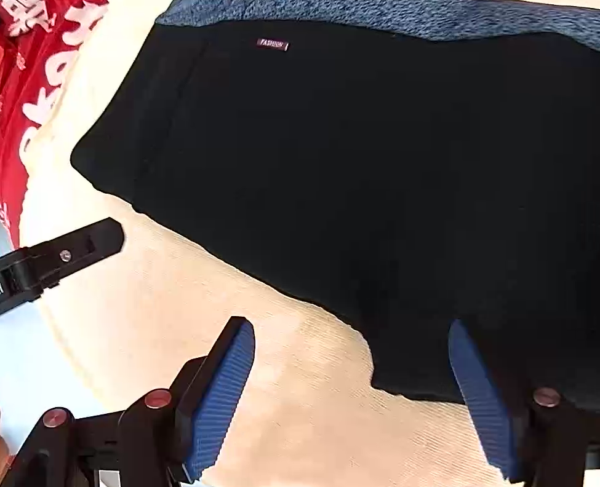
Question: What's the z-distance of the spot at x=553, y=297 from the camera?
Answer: 124 millimetres.

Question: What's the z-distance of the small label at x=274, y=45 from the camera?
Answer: 211 millimetres.

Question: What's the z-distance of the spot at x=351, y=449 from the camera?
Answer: 165 millimetres.

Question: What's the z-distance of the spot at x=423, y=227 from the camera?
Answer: 157 millimetres.

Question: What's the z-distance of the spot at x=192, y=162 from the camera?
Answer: 223 millimetres.

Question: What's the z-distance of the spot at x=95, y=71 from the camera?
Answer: 329 millimetres.

